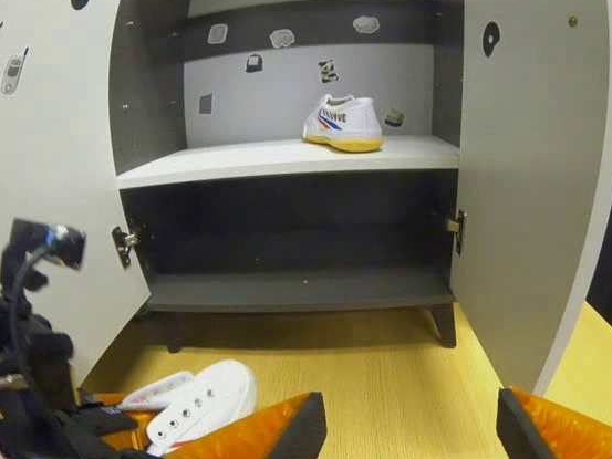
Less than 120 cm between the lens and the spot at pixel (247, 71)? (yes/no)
Yes
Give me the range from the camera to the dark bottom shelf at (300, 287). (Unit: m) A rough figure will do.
0.51
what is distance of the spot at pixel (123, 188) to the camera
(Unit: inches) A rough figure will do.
19
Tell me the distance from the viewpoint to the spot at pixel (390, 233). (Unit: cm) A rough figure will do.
65
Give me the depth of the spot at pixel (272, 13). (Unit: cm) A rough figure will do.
57
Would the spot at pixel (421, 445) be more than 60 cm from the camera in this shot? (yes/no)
No
